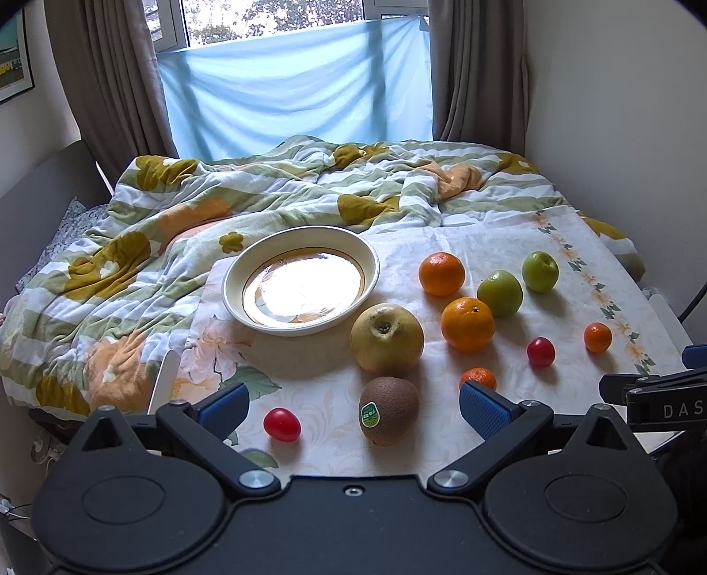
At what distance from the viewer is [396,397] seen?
257mm

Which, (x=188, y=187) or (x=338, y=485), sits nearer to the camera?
(x=338, y=485)

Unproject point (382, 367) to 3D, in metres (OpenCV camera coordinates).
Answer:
(0.026, 0.053, 0.294)

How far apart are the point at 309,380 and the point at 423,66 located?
1549 mm

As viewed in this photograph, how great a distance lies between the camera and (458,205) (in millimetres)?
889

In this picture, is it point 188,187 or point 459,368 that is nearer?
point 459,368

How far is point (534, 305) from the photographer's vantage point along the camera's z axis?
1.187 ft

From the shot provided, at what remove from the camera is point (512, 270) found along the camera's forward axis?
1.338ft

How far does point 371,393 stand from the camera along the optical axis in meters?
0.265

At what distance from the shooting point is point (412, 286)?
1.311 ft

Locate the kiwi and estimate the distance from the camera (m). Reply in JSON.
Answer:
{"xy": [389, 410], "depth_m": 0.251}

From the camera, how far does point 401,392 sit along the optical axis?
26.1cm

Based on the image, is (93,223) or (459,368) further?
(93,223)

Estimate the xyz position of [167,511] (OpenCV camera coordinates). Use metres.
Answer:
(-0.035, 0.038, 0.045)

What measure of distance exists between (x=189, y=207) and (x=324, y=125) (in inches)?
33.77

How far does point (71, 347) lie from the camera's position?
60.7 cm

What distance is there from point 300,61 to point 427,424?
152.1cm

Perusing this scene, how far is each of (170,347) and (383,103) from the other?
139.0cm
